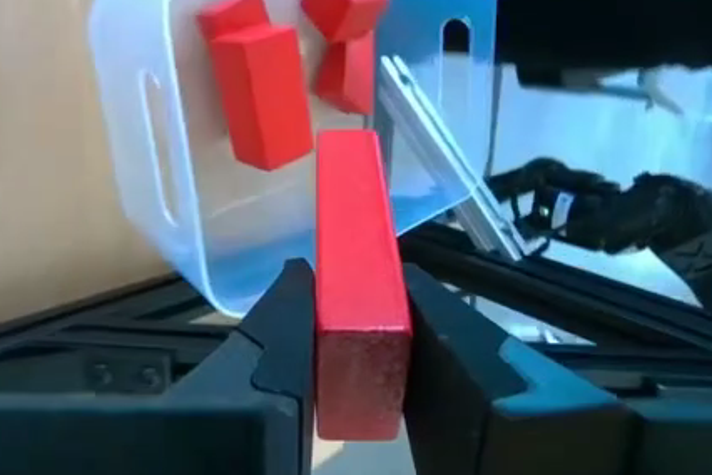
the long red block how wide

1.4cm

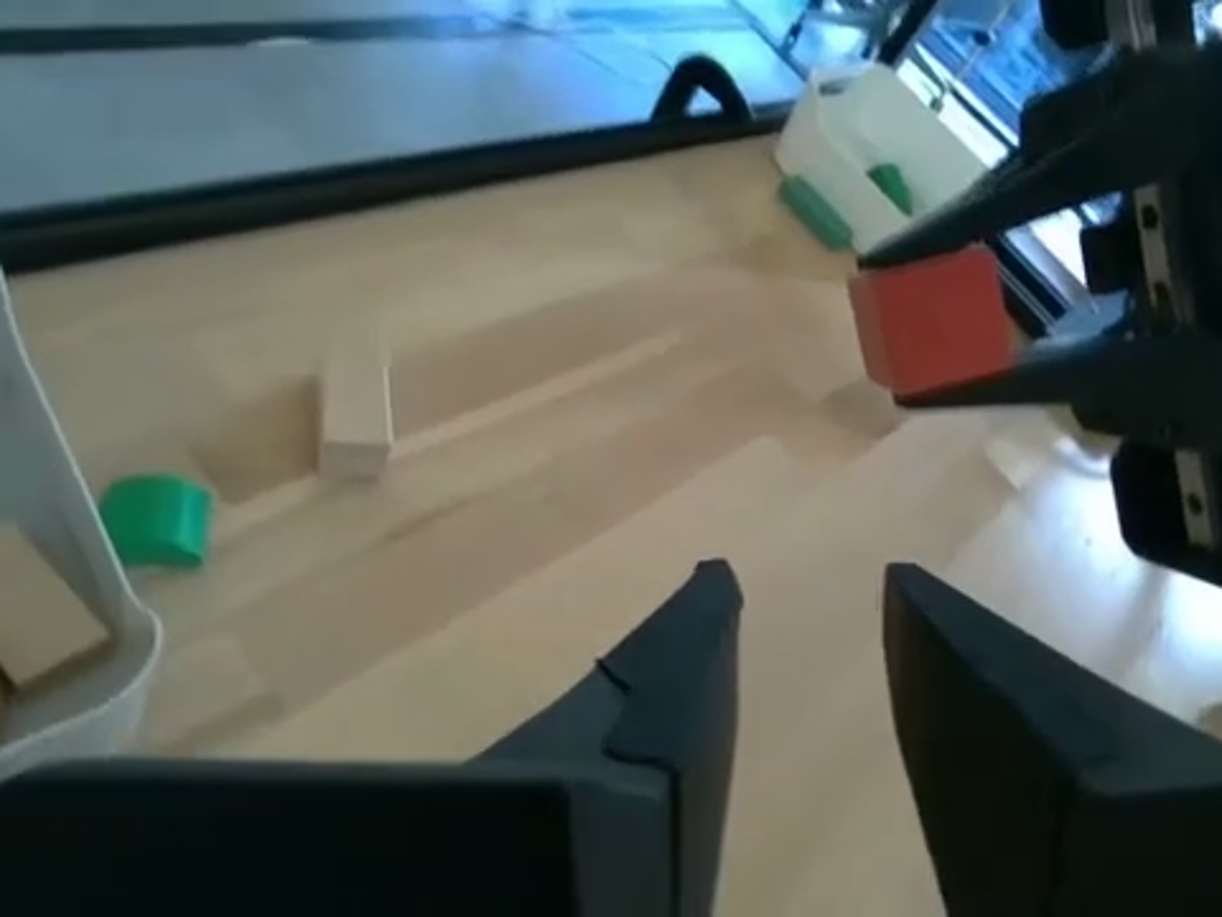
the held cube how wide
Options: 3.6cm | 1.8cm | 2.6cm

3.6cm

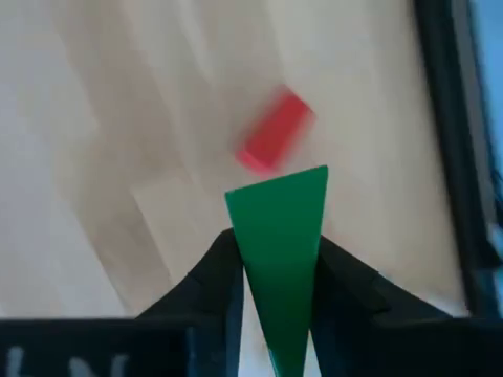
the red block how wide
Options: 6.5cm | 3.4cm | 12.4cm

3.4cm

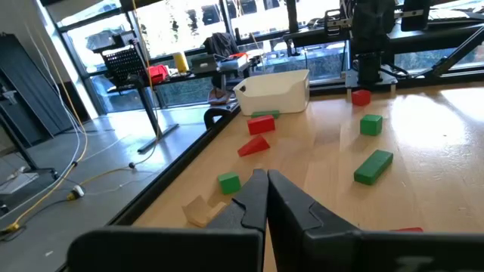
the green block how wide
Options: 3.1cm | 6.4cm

3.1cm

